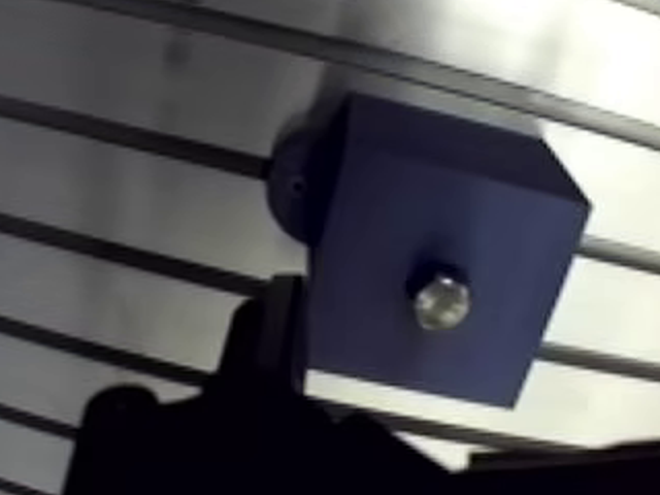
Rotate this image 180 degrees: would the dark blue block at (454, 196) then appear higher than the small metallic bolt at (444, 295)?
no
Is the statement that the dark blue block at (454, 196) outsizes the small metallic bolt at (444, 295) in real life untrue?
no
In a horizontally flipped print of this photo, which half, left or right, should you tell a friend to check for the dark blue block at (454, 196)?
left
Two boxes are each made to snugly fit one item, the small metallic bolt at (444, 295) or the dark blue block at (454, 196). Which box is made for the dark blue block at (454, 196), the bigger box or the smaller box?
the bigger box
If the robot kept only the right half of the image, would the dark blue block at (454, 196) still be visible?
yes
